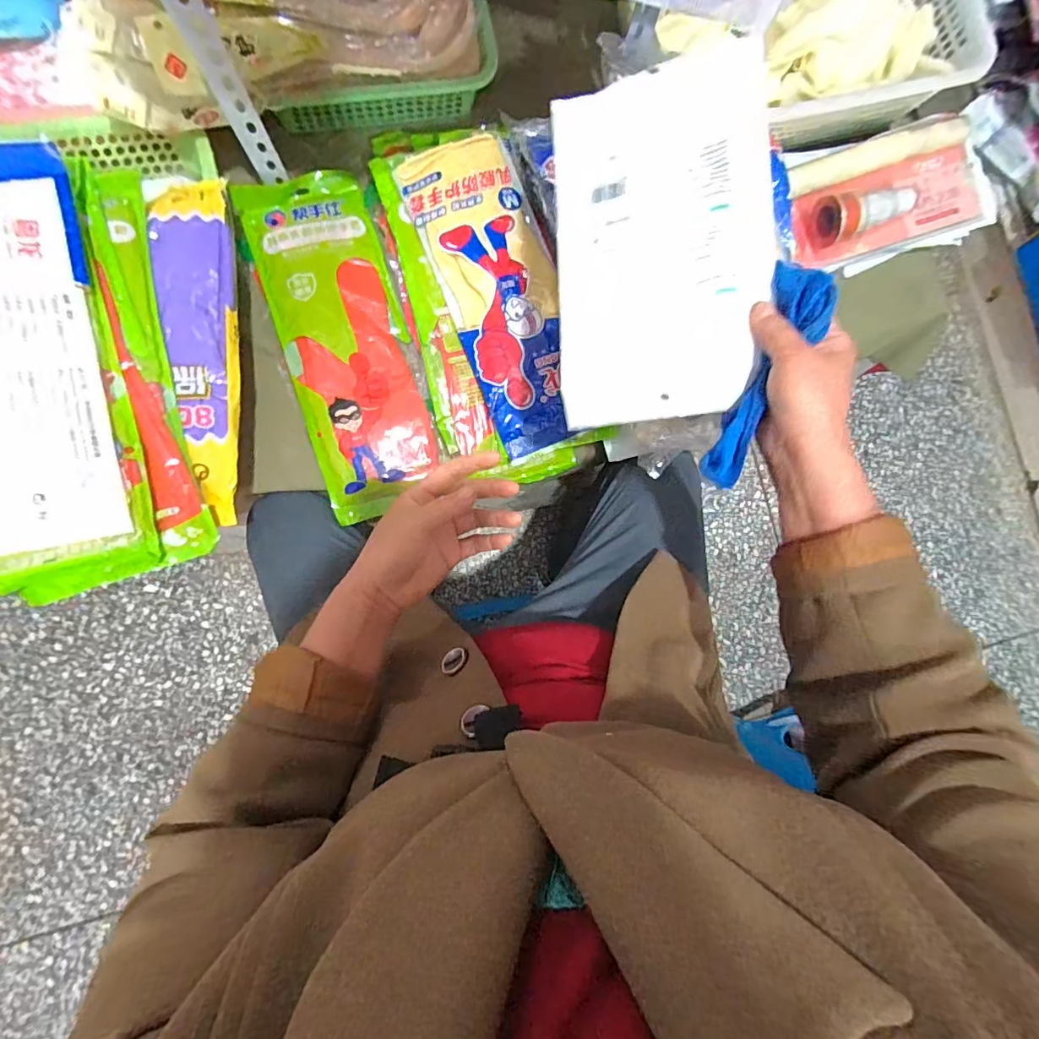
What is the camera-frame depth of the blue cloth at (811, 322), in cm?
36.2
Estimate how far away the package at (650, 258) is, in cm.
40.5
